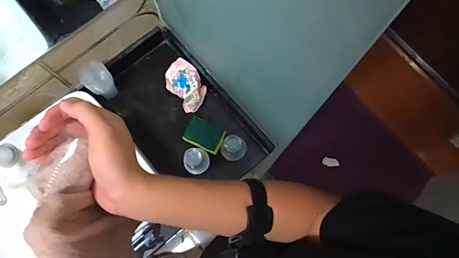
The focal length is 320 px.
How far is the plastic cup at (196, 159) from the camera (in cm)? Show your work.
Edges: (196, 147), (196, 175)
True size: about 7.0 cm
Apparent size = 175 - 147 = 28 px
Distance = focal length * true size / apparent size = 320 * 7.0 / 28 = 80.0 cm
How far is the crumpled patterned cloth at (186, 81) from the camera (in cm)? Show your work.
Edges: (170, 65), (201, 105)
True size: about 13.7 cm
Apparent size = sqrt((201 - 170)^2 + (105 - 65)^2) = 51 px
Distance = focal length * true size / apparent size = 320 * 13.7 / 51 = 86.0 cm
